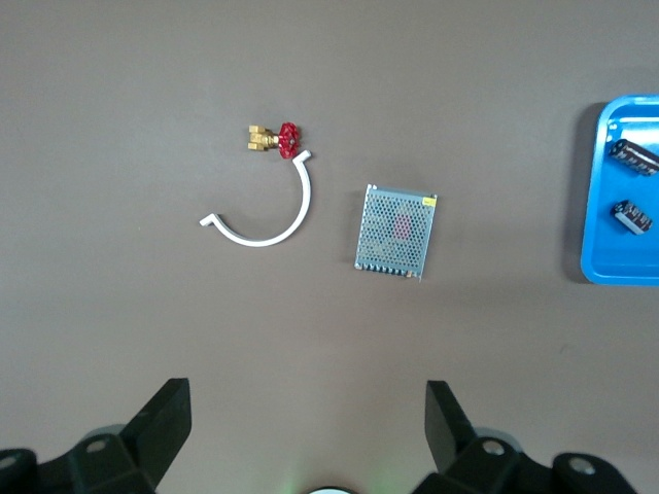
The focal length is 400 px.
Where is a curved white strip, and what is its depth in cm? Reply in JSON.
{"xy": [211, 220], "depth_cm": 61.3}
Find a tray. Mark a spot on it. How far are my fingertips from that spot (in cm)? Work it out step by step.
Where the fingertips would meet: at (307, 402), depth ≈ 16.4 cm
Tray: at (619, 256), depth ≈ 59.6 cm
Ahead = object depth − fingertip depth = 59.6 − 16.4 = 43.2 cm
Right of the fingertips ≈ 44.2 cm
Down from the fingertips ≈ -5.4 cm
Distance = √(ahead² + right² + down²) = √(43.2² + 44.2² + (-5.4)²) = 62.0 cm
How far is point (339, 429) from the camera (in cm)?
67.8
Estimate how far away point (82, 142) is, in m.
0.621
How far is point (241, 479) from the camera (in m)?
0.707
